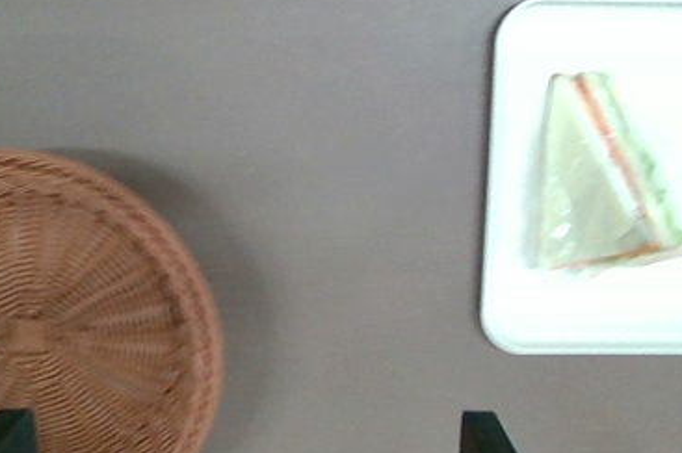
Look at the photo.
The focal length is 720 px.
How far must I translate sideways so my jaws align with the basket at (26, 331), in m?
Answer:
0.198 metres left or so.
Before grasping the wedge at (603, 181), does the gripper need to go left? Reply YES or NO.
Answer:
NO
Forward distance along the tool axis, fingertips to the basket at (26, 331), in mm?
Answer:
That'd be 365 millimetres.
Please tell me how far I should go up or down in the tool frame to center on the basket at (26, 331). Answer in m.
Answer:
Move 0.116 metres down.
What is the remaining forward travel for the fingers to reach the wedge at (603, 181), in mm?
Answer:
Around 304 millimetres to go.
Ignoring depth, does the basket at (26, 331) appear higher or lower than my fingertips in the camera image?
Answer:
The basket at (26, 331) is higher in the camera image.
